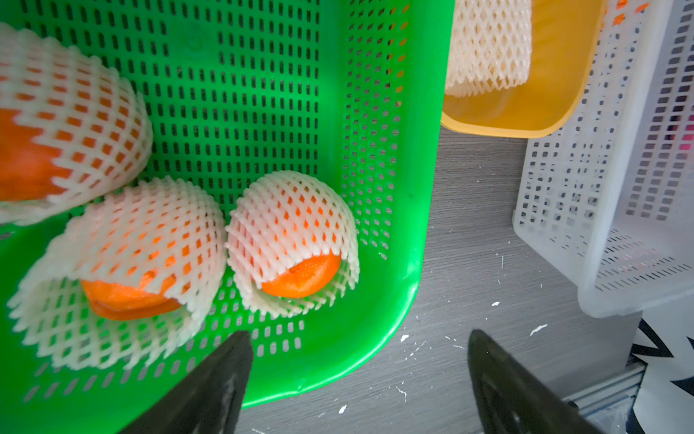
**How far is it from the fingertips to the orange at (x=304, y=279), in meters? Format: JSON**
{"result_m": 0.061}

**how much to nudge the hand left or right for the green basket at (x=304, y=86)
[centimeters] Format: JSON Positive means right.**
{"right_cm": -3.7}

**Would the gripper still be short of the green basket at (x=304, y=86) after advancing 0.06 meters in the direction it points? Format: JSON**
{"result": true}

